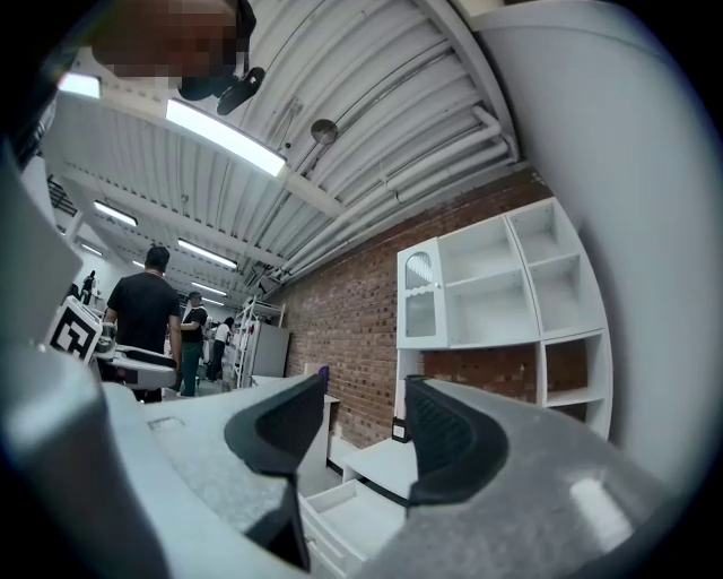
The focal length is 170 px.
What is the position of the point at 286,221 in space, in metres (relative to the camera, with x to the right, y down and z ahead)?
(-1.148, -0.995, 2.326)

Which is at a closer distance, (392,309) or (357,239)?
(392,309)

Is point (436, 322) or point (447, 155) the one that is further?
point (447, 155)

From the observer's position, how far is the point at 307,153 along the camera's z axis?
138.6 centimetres

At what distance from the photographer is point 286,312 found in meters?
3.210

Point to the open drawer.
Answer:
(343, 516)

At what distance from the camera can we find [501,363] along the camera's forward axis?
0.764 metres

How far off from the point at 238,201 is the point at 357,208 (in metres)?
1.783

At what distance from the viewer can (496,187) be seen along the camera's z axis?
1076 mm

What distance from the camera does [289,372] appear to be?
2394mm

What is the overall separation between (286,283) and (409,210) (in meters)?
3.241

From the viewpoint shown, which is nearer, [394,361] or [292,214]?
[394,361]

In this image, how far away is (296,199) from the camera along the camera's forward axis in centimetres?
195.5

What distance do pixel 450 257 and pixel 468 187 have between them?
76.5 centimetres

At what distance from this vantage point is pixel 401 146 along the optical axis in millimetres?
1310

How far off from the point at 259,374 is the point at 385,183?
2.896 m

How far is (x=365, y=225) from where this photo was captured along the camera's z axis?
1.876 meters

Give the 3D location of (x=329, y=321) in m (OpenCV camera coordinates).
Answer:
(-0.420, 0.423, 2.064)
